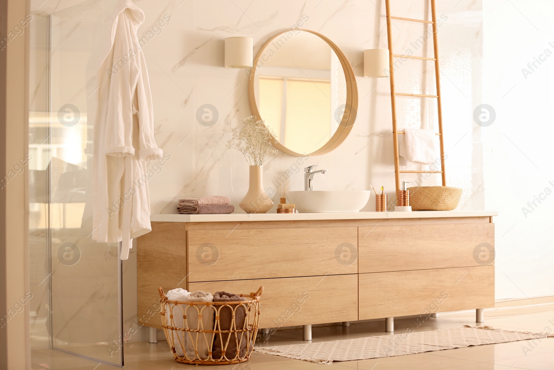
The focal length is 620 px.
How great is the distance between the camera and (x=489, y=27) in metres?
4.69

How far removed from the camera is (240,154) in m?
3.67

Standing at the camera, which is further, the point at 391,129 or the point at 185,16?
the point at 391,129

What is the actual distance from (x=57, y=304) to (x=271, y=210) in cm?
152

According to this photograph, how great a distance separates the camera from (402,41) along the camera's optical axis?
4.27m

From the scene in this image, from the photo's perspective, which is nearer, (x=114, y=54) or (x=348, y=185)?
(x=114, y=54)

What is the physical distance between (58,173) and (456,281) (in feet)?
7.82

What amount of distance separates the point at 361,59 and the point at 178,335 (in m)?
2.27

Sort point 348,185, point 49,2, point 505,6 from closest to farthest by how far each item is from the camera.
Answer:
point 49,2 → point 348,185 → point 505,6

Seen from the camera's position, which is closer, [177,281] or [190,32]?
[177,281]

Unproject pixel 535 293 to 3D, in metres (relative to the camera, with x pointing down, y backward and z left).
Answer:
(0.84, -4.80, -2.02)

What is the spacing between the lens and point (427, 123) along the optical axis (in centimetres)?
435

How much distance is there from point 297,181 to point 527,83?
7.51 feet

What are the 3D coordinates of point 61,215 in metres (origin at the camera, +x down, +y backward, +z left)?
(0.13, -2.58, 0.90)

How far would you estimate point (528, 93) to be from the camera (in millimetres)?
4918

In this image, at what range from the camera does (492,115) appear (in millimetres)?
4668

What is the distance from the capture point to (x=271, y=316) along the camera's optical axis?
3129 millimetres

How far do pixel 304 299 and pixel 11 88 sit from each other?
1.74 m

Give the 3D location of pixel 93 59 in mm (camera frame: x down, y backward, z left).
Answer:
(-529, -2602, 773)

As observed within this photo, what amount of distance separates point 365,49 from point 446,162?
3.27 feet

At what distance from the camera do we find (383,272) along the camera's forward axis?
11.4 ft

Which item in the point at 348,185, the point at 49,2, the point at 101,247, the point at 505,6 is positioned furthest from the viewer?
the point at 505,6

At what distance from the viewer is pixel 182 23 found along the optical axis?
3.54 m
